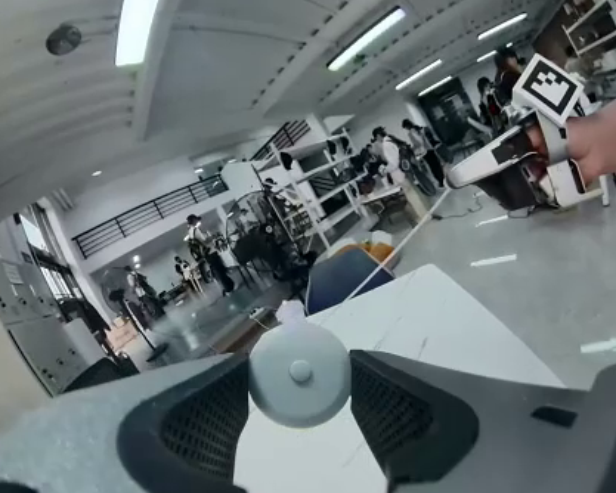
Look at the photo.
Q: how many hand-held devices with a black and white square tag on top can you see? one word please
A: one
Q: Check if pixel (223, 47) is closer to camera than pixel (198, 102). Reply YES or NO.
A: YES
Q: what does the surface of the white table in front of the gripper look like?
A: it's white with thin grey marble-like veins.
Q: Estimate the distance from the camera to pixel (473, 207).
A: 2.66 meters
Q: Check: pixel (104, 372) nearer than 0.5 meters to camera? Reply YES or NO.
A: NO
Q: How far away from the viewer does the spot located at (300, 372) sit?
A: 0.09 meters
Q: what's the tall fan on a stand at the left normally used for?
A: blowing air to cool people
